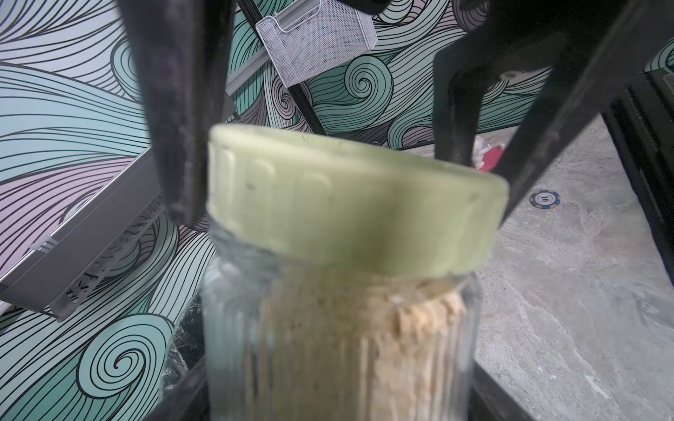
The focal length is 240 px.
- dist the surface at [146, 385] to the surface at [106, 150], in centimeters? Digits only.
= 42.8
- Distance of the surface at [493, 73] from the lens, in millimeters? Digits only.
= 86
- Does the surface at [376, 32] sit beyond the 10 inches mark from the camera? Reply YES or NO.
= YES
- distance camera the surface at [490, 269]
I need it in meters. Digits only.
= 0.398
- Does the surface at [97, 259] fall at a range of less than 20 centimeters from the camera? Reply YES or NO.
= NO
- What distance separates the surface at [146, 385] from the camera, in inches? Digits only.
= 18.3
